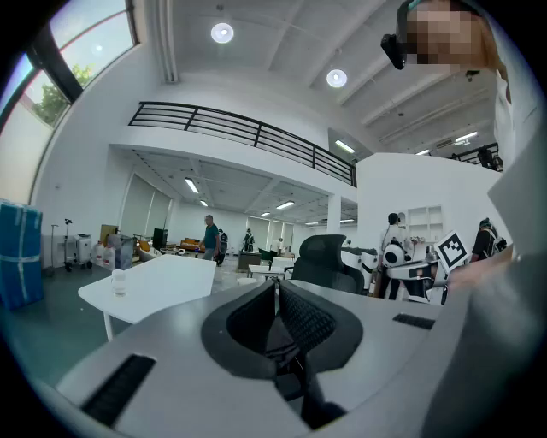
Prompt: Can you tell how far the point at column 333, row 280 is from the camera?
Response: 0.53m

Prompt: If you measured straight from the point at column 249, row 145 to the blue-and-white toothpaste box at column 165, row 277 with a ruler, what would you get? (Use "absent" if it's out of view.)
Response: absent

